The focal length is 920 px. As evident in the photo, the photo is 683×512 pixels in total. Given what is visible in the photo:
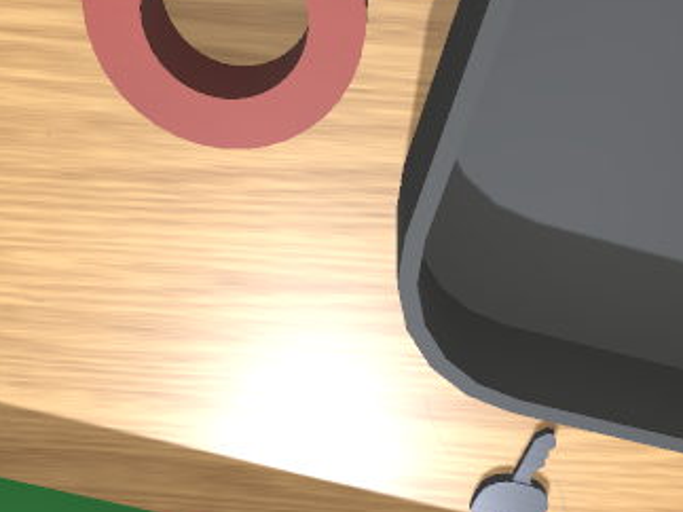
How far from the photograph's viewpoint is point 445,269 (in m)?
0.224

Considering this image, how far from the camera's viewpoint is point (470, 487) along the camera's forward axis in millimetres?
266

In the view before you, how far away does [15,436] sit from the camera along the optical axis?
26.3cm

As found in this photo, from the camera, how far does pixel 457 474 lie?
0.264 meters

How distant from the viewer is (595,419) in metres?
0.209

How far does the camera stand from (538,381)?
8.45 inches

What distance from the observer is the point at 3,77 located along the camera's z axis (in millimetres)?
207

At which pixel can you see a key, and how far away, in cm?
(514, 491), 26.2 cm
